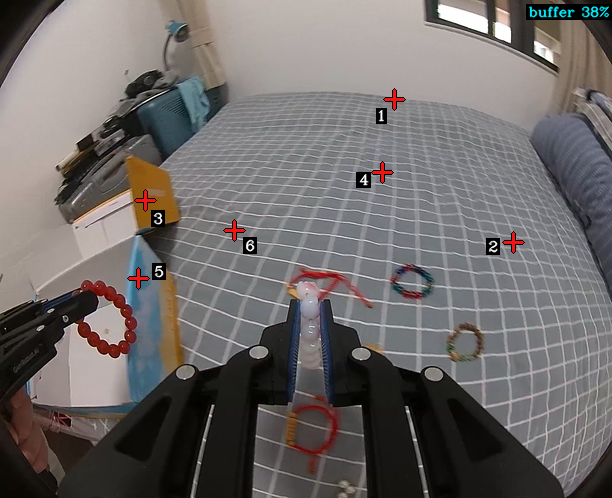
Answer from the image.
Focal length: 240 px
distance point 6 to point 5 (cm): 22.8
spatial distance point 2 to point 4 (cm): 35.9
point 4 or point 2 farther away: point 4
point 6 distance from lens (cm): 44.3
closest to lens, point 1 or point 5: point 5
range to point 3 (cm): 30.6
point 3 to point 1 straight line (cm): 98.7
